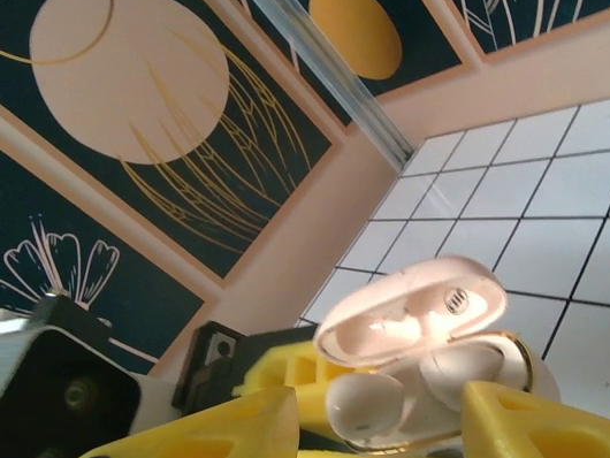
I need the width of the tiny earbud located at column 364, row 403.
approximately 1.8 centimetres

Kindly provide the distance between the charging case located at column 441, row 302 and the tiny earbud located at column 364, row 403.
approximately 3.0 centimetres

